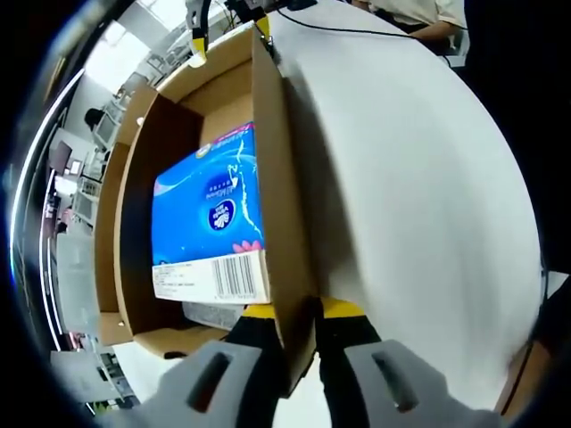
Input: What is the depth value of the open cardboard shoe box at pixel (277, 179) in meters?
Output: ~0.107 m
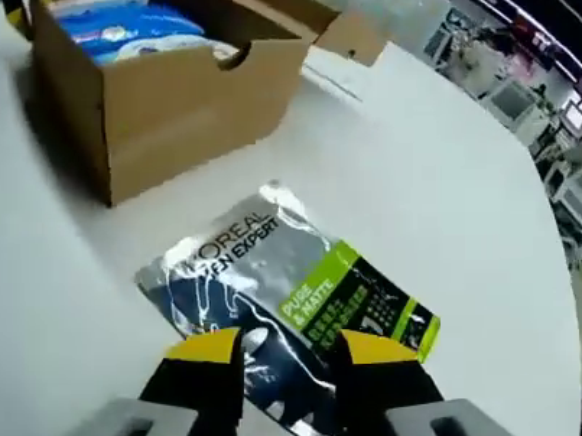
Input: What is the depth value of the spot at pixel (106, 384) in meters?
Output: ~0.113 m
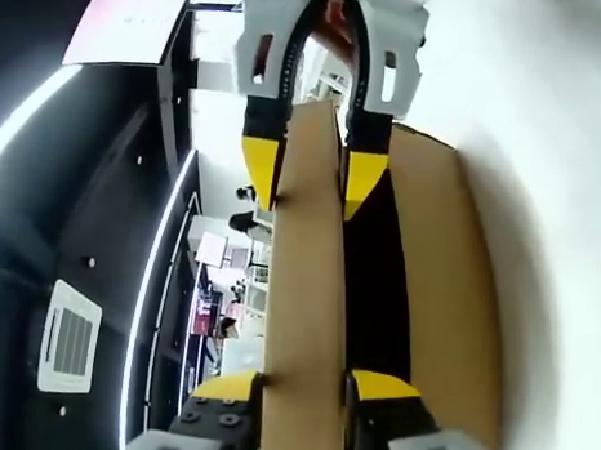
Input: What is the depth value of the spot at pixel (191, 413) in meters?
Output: ~0.068 m
